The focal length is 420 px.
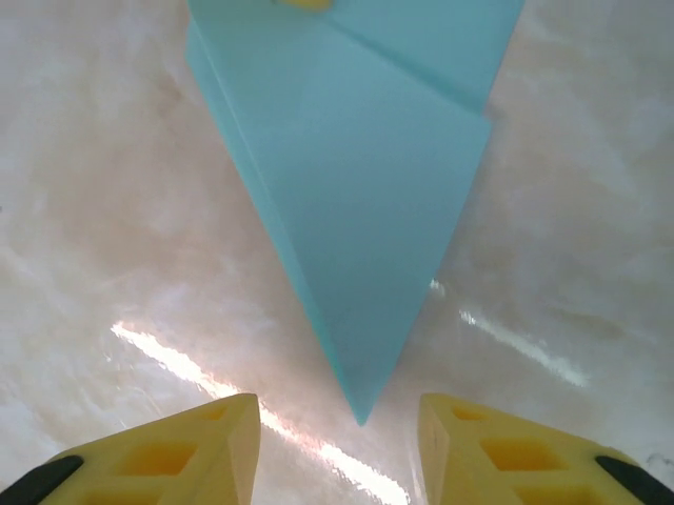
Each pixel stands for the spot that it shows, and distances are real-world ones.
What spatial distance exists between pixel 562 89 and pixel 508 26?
25 millimetres

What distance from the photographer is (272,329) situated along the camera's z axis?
0.433 feet

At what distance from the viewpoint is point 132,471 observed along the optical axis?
0.218 ft

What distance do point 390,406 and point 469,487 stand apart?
0.071 metres

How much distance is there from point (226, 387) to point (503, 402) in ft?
0.287

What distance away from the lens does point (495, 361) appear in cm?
12.6

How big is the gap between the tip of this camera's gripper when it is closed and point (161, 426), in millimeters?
38

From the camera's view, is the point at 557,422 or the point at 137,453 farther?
the point at 557,422

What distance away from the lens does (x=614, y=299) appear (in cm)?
12.3

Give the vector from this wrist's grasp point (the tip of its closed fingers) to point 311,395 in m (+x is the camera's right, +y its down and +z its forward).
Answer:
(-0.009, 0.009, 0.038)

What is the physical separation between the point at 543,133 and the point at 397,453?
0.354 feet

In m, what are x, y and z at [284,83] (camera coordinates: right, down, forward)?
(-0.016, -0.054, 0.128)

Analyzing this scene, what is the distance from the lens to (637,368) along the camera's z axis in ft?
0.404

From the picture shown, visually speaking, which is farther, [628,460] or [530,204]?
[530,204]

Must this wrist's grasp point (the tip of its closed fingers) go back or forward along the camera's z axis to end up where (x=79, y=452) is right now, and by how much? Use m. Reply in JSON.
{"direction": "back", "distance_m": 0.028}

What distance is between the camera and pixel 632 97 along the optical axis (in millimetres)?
119

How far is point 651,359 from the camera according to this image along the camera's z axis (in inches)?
4.83

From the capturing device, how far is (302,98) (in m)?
0.128

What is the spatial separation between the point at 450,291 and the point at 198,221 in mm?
82

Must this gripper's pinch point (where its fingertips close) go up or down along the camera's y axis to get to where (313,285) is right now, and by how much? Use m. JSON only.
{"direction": "up", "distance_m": 0.026}

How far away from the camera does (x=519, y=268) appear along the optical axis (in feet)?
0.408

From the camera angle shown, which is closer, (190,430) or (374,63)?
(190,430)

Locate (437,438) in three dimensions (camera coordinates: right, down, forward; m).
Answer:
(0.019, 0.034, 0.078)

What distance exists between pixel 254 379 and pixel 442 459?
2.95 inches

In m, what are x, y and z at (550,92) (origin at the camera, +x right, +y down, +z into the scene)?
(0.063, -0.049, 0.121)
